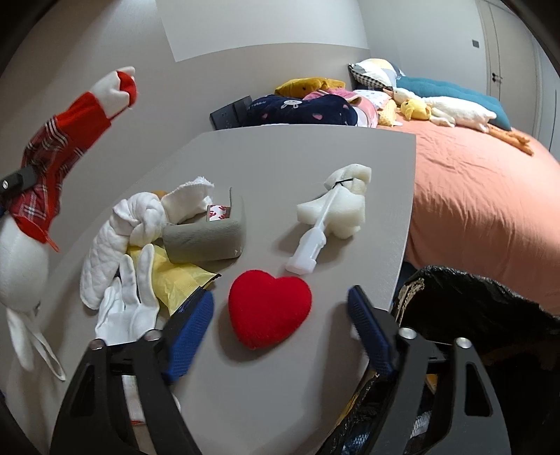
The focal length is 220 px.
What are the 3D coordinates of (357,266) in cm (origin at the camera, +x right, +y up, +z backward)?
(5.1, -2.1, -13.7)

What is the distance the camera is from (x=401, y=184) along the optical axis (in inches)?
7.19

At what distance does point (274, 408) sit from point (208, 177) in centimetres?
27.5

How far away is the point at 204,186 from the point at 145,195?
0.196ft

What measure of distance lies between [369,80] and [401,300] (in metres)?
1.728

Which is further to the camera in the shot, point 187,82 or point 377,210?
point 187,82

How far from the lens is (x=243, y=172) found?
0.264m

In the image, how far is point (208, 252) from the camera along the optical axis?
0.149 m

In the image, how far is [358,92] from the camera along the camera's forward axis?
120.1cm

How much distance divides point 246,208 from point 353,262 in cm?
11.6

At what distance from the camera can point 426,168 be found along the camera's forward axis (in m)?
0.636

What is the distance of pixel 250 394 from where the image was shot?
0.307 ft

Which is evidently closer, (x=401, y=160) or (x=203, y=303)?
(x=203, y=303)

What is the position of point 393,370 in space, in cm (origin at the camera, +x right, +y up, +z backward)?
(4.0, -4.8, -5.8)

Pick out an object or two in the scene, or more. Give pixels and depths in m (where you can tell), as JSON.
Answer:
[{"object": "cluttered desk", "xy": [280, 168], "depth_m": 0.248}, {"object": "white glove", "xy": [130, 305], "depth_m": 0.146}, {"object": "black trash bag", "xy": [483, 308]}, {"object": "red plush heart", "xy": [270, 308], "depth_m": 0.107}]

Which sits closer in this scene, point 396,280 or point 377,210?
point 396,280

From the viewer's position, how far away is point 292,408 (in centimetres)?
8.4

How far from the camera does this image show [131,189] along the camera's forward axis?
0.359 meters
